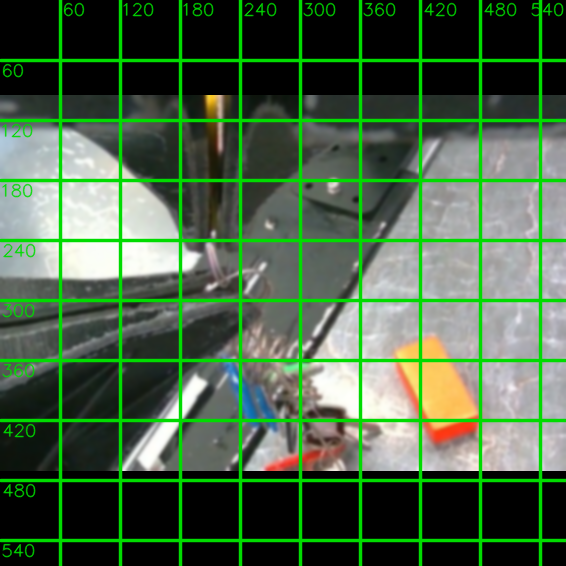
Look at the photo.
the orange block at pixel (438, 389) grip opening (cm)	3
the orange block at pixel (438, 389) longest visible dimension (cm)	6
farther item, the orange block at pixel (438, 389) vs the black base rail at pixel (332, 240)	black base rail
